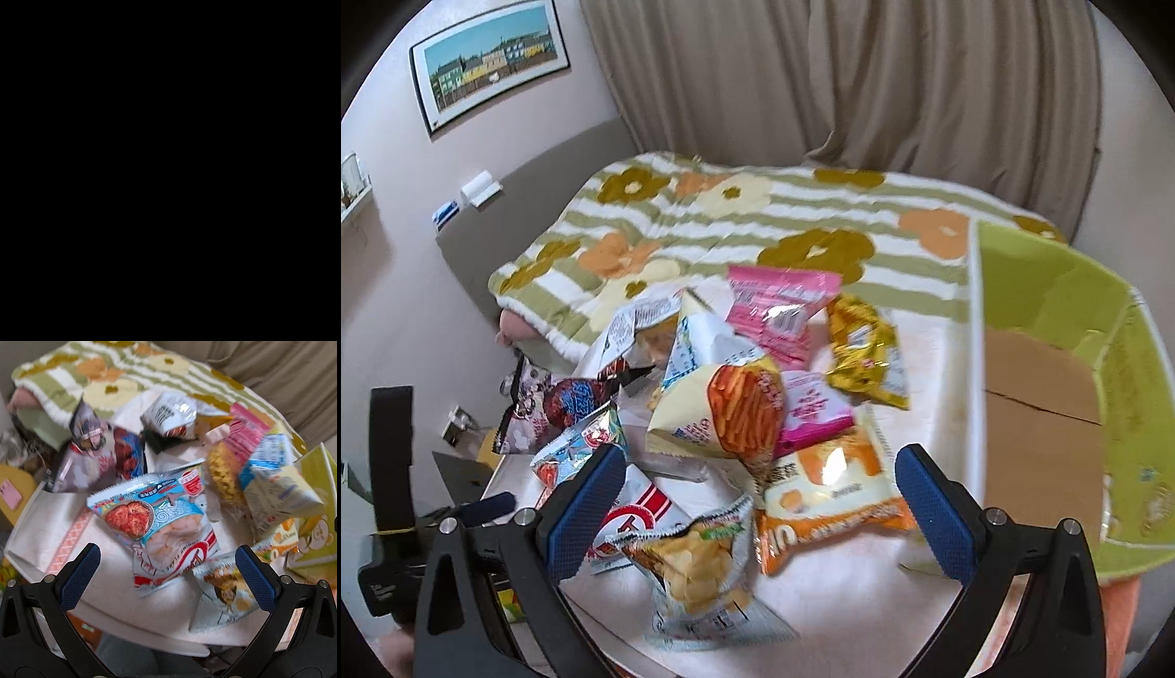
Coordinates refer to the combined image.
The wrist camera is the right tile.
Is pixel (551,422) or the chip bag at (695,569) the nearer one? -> The chip bag at (695,569).
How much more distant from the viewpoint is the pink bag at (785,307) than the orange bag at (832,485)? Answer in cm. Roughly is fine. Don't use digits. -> Nine centimetres.
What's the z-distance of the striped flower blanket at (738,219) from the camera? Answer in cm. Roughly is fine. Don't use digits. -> Ninety-four centimetres.
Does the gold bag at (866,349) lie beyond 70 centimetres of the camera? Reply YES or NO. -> NO.
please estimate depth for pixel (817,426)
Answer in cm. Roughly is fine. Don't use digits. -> Twenty-two centimetres.
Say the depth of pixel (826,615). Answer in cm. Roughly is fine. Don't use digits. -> Eighteen centimetres.
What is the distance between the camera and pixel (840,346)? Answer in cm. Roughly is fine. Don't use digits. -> Thirty centimetres.
